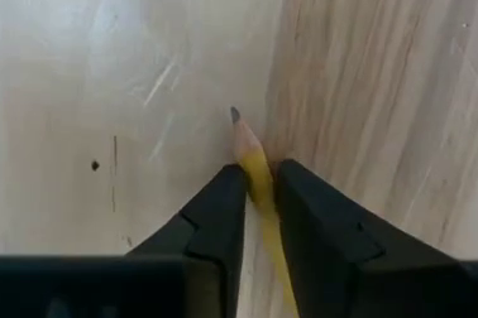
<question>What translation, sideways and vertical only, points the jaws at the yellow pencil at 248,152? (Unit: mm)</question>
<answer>4 mm to the left, 12 mm up</answer>
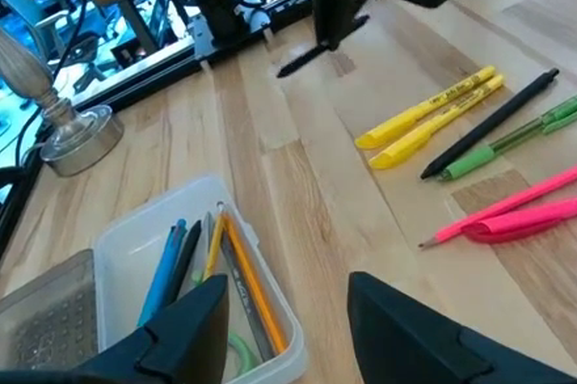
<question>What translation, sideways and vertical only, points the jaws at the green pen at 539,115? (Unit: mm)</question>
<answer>209 mm to the right, 21 mm up</answer>
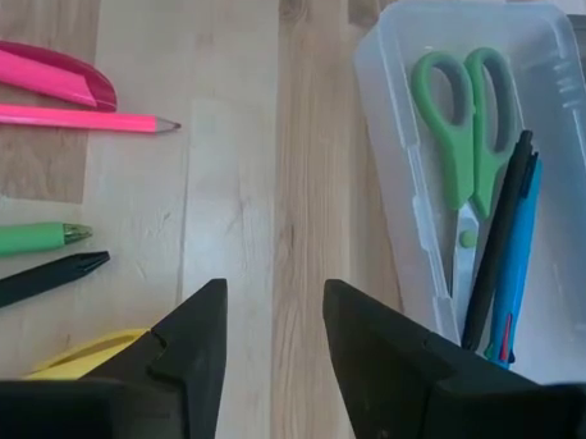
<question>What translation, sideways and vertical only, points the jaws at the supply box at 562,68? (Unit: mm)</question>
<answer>177 mm to the right, 57 mm up</answer>
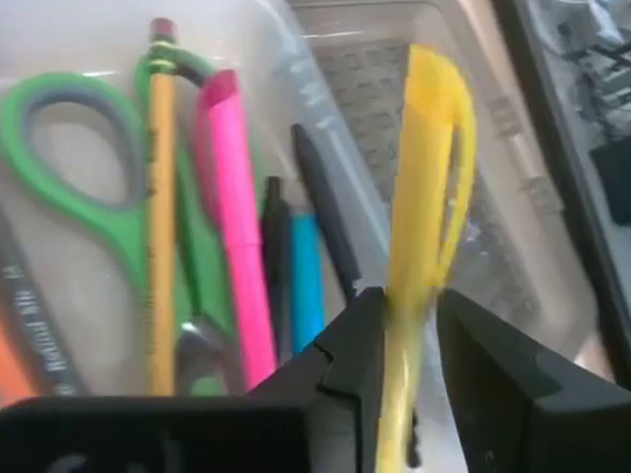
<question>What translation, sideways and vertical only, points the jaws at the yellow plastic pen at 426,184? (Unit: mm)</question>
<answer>1 mm to the right, 32 mm up</answer>
